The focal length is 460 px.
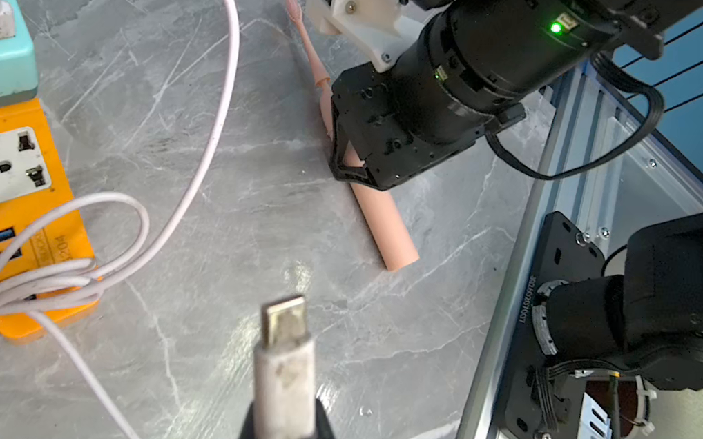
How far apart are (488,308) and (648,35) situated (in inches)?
10.60

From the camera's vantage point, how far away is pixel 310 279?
0.325m

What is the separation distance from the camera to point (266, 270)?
0.308 meters

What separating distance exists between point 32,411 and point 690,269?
1.239ft

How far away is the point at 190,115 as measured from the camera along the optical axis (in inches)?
11.99

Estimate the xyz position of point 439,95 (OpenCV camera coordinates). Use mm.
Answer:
(43, -60, 239)

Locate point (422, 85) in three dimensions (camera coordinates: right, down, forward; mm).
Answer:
(36, -67, 244)

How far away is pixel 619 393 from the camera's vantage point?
461 millimetres

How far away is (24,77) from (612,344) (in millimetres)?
406

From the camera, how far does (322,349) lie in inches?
12.47

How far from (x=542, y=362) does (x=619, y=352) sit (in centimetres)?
5.9

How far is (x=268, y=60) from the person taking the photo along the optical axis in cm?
35.2

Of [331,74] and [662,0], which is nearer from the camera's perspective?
[662,0]

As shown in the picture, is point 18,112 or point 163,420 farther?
point 163,420

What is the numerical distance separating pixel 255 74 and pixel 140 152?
108mm

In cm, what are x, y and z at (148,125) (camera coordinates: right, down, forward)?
(-13.5, -5.8, 28.7)

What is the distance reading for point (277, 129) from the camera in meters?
0.340

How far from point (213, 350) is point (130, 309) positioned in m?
0.053

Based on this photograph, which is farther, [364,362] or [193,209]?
[364,362]

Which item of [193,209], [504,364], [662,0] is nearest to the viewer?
[662,0]

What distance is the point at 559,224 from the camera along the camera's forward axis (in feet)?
1.526

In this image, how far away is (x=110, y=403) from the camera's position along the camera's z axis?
0.239 metres

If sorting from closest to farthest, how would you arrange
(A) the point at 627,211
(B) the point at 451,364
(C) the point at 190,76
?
1. (C) the point at 190,76
2. (B) the point at 451,364
3. (A) the point at 627,211
